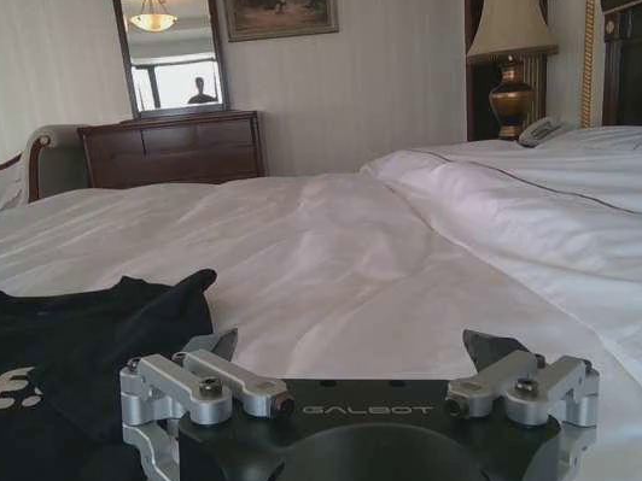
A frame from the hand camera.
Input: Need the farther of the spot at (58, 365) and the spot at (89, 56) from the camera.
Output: The spot at (89, 56).
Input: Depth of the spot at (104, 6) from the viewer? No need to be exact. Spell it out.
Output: Three hundred twenty-nine centimetres.
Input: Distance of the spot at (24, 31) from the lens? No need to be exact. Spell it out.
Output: Three hundred thirty-one centimetres.
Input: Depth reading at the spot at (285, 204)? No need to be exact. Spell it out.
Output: One hundred eleven centimetres.
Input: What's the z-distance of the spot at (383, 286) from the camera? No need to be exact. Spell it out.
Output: Fifty-six centimetres.
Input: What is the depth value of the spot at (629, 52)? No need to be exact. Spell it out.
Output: One hundred seventy-three centimetres.
